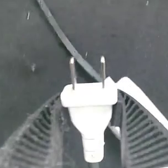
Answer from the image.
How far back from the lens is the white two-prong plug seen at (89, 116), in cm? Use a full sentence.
The white two-prong plug seen at (89, 116) sits 11.5 cm from the camera.
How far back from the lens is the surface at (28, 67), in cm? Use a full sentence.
The surface at (28, 67) sits 18.4 cm from the camera.
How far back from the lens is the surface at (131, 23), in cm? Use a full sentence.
The surface at (131, 23) sits 20.3 cm from the camera.
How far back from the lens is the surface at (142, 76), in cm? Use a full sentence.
The surface at (142, 76) sits 19.8 cm from the camera.
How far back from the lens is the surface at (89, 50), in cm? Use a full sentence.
The surface at (89, 50) sits 19.3 cm from the camera.
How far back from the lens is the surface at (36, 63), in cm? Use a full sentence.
The surface at (36, 63) sits 18.5 cm from the camera.
